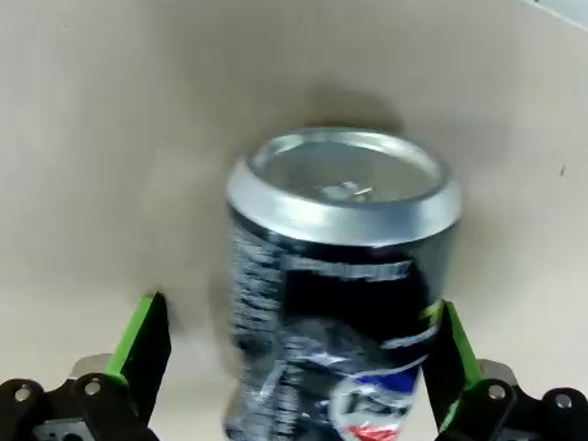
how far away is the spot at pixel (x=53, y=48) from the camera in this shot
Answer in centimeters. About 9.9 centimeters
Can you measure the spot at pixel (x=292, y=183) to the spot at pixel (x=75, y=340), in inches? About 4.0 inches
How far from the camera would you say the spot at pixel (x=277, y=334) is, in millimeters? About 106 millimeters
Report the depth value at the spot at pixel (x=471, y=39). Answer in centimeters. About 11.4 centimeters
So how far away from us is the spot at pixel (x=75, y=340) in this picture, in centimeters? About 14.8 centimeters
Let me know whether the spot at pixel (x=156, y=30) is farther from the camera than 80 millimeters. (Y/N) Y
